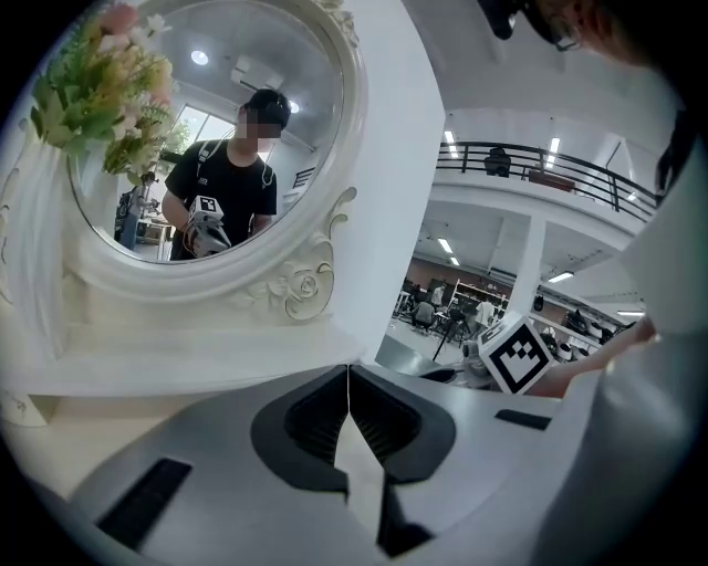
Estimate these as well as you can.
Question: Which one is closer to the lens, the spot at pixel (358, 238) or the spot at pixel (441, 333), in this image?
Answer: the spot at pixel (358, 238)

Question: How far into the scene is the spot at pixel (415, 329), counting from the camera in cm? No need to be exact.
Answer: ~392 centimetres

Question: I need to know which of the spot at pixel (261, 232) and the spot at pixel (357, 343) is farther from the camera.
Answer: the spot at pixel (357, 343)

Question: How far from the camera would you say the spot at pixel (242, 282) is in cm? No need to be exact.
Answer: ~23 centimetres

